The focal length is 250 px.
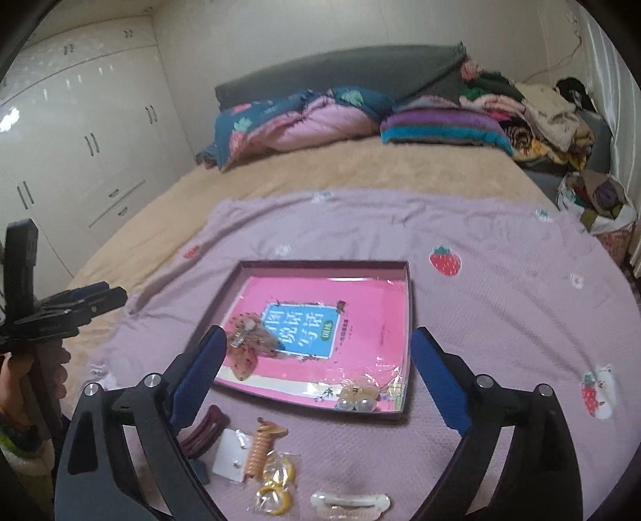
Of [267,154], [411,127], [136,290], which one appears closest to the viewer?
[136,290]

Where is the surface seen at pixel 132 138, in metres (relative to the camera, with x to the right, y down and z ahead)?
(-1.847, -1.234, 1.675)

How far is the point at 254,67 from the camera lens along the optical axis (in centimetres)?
168.6

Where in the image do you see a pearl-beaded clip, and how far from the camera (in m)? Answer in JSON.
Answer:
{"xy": [357, 399], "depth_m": 0.234}

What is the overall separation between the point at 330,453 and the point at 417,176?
28.51 inches

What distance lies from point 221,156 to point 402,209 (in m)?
1.137

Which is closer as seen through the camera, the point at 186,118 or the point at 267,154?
the point at 267,154

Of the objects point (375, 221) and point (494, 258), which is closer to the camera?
point (494, 258)

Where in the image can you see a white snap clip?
[351,503]

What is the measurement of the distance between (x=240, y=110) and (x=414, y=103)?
960 millimetres

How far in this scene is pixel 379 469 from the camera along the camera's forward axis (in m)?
0.183

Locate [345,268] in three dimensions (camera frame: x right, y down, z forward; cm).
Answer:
(4.3, 0.8, 40.0)

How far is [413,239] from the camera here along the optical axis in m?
0.443

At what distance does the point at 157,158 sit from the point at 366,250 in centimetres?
262.8

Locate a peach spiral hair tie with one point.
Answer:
[261, 445]

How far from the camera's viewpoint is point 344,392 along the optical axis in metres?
0.243

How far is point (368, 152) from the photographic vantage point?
0.937 m

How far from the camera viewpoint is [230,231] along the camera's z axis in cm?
60.4

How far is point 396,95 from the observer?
57.09 inches

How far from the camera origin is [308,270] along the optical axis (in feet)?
1.384
